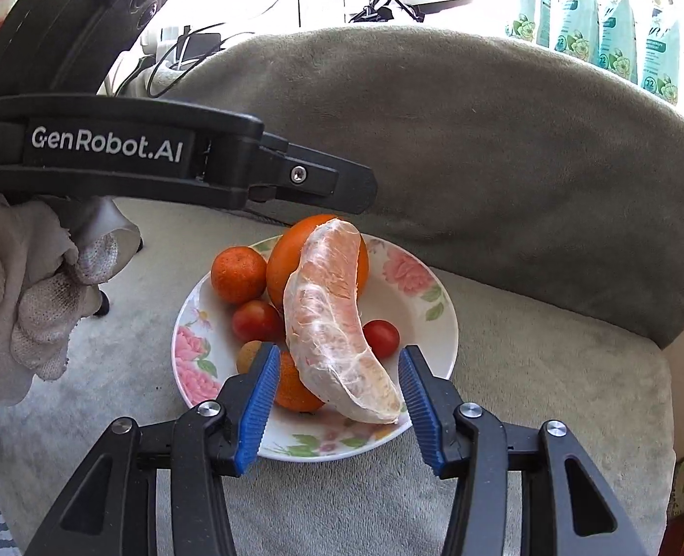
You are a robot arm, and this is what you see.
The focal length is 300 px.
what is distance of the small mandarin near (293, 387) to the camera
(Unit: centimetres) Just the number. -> 14.7
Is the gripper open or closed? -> The gripper is open.
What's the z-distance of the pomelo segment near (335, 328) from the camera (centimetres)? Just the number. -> 13.9
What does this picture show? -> A gripper with blue-padded fingers is in front of a floral plate holding a large peeled citrus segment and several round orange and red items, set on a grey fabric-covered seat.
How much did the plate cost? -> I can't tell the plate's price from the photo.
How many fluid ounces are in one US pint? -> 16 fluid ounces
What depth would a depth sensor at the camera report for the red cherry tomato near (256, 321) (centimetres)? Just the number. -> 18.3
